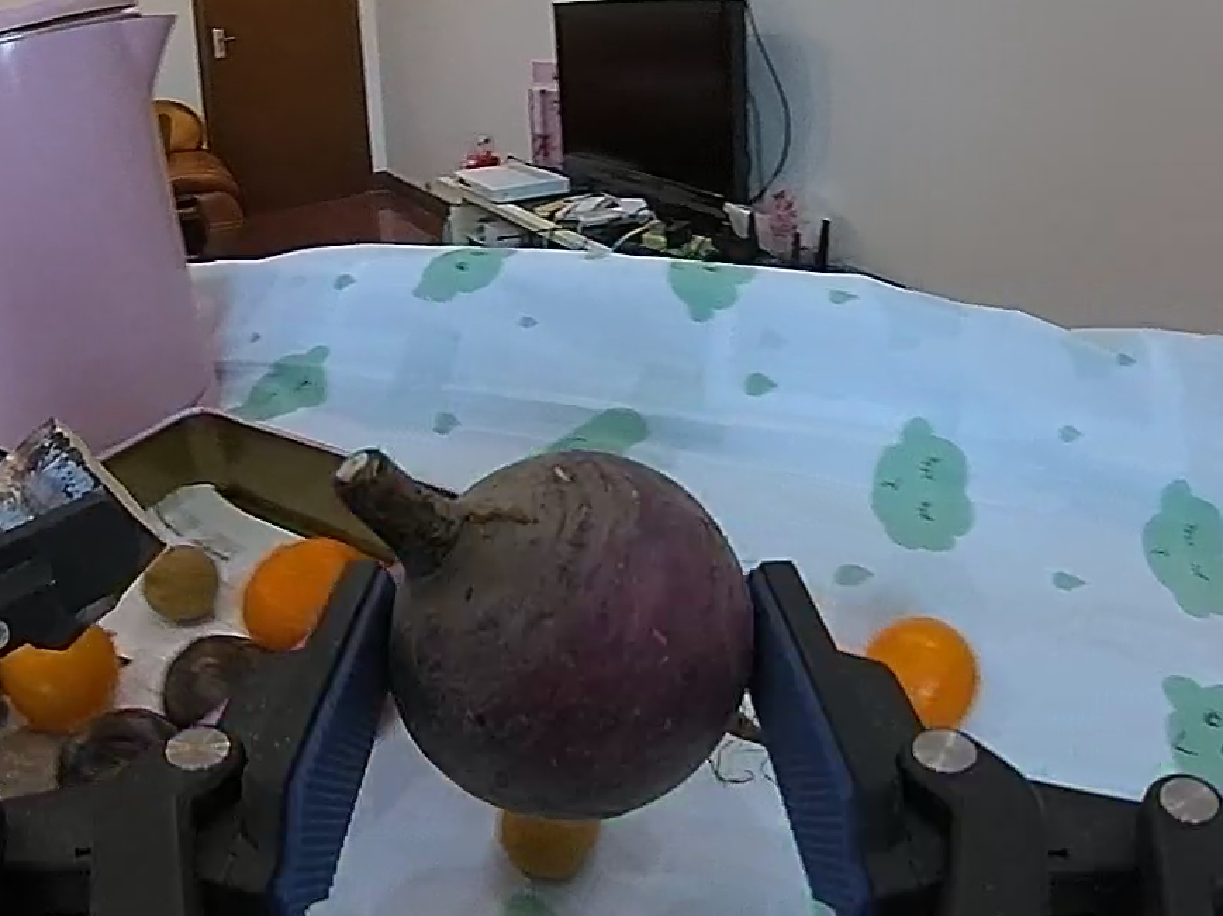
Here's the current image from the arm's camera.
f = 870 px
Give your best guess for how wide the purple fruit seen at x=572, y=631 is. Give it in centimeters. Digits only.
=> 4.4
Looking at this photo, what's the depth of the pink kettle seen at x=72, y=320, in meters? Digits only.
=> 0.361
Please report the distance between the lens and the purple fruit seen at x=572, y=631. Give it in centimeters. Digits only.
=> 9.2
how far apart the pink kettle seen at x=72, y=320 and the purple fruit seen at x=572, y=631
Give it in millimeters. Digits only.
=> 359
